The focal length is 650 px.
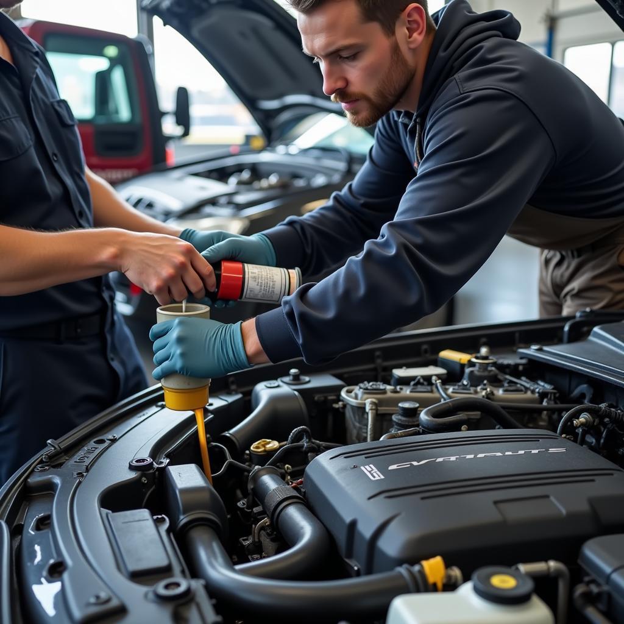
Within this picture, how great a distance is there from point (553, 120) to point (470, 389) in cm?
56

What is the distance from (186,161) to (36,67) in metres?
2.93

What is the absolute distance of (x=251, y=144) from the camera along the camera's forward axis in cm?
782

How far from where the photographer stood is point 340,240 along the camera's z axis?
1.75 metres

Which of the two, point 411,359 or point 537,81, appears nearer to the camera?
point 537,81

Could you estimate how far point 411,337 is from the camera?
167 cm

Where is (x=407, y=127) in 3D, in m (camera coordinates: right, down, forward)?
(0.23, -0.45, 1.57)

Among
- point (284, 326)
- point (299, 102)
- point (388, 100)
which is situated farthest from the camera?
point (299, 102)

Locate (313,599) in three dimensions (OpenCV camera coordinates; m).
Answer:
(0.00, 0.34, 0.76)

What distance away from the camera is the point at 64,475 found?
1058mm

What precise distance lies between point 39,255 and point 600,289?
1.46 meters

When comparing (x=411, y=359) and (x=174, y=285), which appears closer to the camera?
(x=174, y=285)

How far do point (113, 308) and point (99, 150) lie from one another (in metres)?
3.54

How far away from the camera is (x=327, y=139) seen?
13.6 ft

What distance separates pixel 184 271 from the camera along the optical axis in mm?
1253

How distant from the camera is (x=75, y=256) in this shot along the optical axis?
51.5 inches

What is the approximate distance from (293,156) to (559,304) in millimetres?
2414

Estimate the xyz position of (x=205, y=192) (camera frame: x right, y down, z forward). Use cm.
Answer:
(-56, -63, 345)

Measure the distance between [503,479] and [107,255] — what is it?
2.81 feet

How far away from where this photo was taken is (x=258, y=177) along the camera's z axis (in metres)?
4.32

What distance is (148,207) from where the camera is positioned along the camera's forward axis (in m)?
3.43

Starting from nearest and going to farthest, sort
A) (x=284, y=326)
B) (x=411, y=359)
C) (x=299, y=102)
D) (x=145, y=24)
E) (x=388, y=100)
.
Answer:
1. (x=284, y=326)
2. (x=388, y=100)
3. (x=411, y=359)
4. (x=299, y=102)
5. (x=145, y=24)

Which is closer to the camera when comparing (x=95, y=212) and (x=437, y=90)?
(x=437, y=90)
